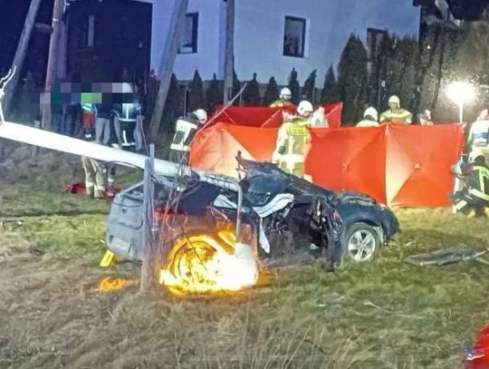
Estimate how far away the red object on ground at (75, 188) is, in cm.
1547.7
